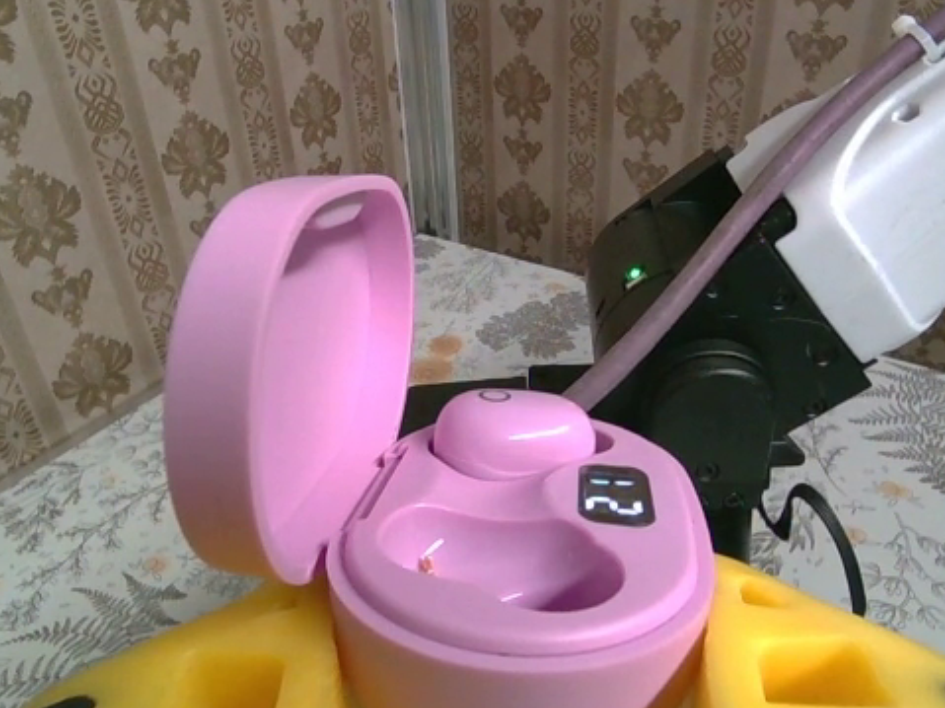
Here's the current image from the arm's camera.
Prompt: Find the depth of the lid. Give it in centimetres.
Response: That's 9 cm.

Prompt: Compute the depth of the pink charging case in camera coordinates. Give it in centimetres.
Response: 8 cm, roughly.

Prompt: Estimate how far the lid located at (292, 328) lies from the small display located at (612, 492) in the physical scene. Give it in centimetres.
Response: Close to 4 cm.

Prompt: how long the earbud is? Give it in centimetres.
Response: I'd say 2 cm.

